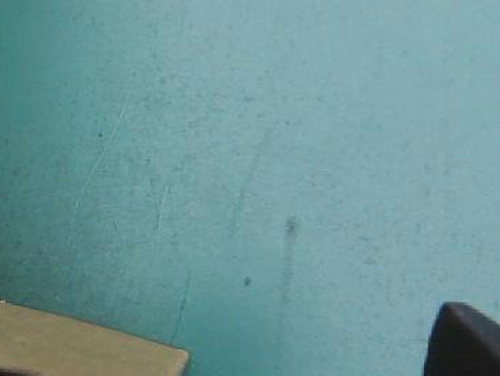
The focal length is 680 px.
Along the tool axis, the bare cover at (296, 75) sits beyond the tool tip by 11.3 in.
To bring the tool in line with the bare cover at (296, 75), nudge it right.
